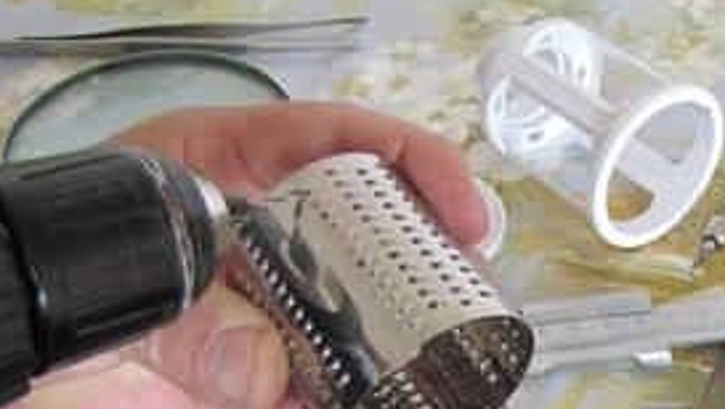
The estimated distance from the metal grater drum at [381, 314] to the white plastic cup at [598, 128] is 13.8 cm.
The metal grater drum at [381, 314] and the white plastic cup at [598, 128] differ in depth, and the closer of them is the metal grater drum.
